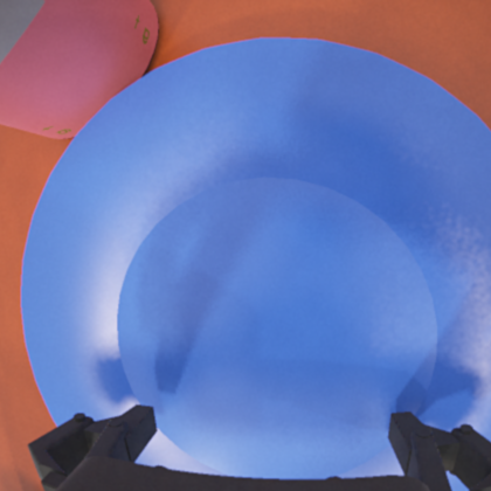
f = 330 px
Is pixel column 223, row 353 to your left, gripper-wise? (Y/N) Y
Could you work out how far sideways the hand must move to line up with the plate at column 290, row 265? Reply in plain English. I'd say 8 millimetres to the right.
If the jaws kept going straight ahead, would they pass within 15 millimetres of pixel column 186, row 381? (Y/N) N
How far does the TCP still need to travel forward to reach the level of pixel column 186, row 381? Reply in plain English. Roughly 8 millimetres.
tcp to pixel column 223, row 353 along the approach axis, how far
Reply in plain English. Approx. 7 millimetres.
